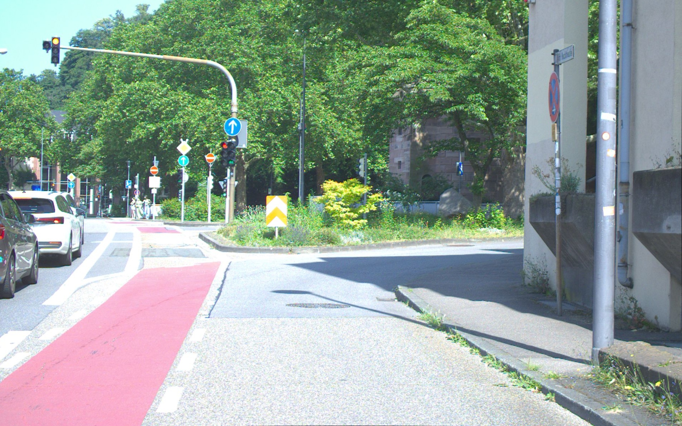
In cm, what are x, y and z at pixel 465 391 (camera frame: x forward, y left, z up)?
(945, -99, -141)

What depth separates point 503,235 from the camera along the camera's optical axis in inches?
1357

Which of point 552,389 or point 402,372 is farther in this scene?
point 402,372

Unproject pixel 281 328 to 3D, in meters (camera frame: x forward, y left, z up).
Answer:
(13.43, 0.63, -1.32)

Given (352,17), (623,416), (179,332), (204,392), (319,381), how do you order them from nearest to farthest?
(623,416), (204,392), (319,381), (179,332), (352,17)

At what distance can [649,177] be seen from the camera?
40.1 feet

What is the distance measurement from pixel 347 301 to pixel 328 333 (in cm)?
416

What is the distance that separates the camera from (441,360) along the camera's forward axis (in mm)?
11241

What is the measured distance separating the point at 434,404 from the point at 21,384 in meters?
3.23

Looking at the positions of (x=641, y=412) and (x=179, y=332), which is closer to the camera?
(x=641, y=412)

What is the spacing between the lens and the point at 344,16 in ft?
181

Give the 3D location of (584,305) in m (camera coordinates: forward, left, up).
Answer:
(15.54, -3.13, -1.23)

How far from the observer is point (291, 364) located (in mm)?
10678

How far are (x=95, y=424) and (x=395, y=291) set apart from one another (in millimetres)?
11368

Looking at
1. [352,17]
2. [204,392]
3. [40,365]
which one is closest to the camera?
[204,392]

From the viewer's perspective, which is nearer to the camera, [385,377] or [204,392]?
[204,392]

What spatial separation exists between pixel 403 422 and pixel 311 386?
1546 millimetres

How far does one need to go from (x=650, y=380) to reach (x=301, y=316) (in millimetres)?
6919

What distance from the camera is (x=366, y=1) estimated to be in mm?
54889

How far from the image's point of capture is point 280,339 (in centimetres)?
1243

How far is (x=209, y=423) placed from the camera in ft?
25.8

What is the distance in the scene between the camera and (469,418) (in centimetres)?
822

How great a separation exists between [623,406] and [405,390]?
1757 mm
